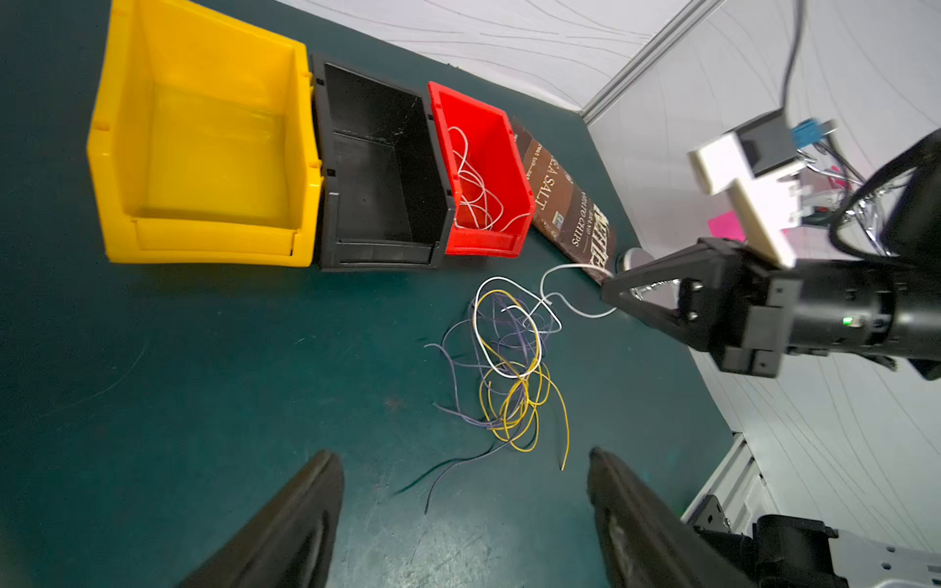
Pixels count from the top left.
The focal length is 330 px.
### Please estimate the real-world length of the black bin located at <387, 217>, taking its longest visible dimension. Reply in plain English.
I make the black bin located at <387, 217> about 17.9 cm.

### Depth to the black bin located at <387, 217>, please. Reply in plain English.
The depth is 36.6 cm.

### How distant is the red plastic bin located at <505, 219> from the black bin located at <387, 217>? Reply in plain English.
About 15.5 cm.

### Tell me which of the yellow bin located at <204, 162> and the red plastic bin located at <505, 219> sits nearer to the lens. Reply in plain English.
The yellow bin is in front.

